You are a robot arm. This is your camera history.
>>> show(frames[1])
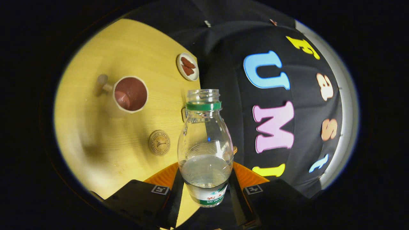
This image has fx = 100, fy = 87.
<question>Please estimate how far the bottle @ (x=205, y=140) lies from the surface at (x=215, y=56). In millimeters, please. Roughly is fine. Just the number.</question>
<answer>833</answer>
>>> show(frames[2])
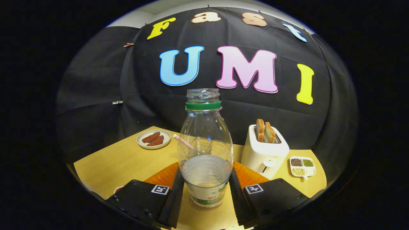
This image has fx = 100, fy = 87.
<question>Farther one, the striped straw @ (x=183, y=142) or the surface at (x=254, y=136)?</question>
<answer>surface at (x=254, y=136)</answer>
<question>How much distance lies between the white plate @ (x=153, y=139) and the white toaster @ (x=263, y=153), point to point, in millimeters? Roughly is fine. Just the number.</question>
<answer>529</answer>
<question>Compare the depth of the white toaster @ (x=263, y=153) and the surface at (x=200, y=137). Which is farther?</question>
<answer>white toaster @ (x=263, y=153)</answer>
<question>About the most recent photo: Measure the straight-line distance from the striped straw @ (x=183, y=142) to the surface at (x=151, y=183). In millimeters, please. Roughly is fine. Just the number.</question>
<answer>64</answer>
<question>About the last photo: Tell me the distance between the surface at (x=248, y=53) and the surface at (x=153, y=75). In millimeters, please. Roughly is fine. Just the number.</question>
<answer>682</answer>
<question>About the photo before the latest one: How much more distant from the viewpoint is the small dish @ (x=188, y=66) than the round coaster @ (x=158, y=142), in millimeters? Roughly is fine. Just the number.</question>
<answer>250</answer>
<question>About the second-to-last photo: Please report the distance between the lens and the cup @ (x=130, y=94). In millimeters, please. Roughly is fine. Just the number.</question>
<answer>188</answer>
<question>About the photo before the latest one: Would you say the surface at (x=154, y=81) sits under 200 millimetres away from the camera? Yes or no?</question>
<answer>no</answer>
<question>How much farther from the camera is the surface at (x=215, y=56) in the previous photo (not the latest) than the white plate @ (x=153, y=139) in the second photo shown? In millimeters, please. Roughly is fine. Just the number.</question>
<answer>166</answer>
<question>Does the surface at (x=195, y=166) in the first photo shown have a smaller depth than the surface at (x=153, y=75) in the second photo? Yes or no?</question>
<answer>yes</answer>
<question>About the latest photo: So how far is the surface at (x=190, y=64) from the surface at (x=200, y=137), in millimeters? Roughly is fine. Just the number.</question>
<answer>633</answer>
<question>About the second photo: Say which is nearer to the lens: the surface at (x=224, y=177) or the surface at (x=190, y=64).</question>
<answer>surface at (x=224, y=177)</answer>
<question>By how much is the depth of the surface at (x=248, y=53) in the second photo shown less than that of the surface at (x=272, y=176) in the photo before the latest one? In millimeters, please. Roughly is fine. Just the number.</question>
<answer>164</answer>
